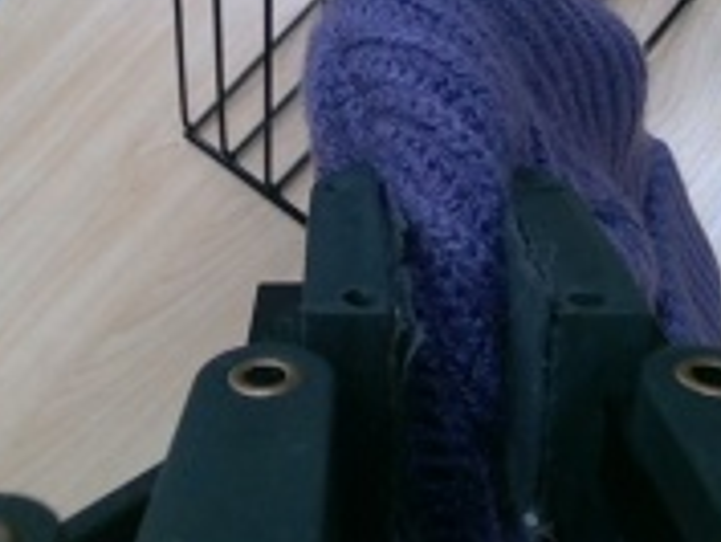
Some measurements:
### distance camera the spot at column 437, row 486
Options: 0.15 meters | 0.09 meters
0.09 meters

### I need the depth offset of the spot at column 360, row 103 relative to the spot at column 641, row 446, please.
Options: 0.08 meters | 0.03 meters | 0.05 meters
0.05 meters

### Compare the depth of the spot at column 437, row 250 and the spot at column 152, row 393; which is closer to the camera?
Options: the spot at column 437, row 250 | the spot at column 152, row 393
the spot at column 437, row 250

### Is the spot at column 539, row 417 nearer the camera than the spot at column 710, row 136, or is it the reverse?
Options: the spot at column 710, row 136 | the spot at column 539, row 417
the spot at column 539, row 417

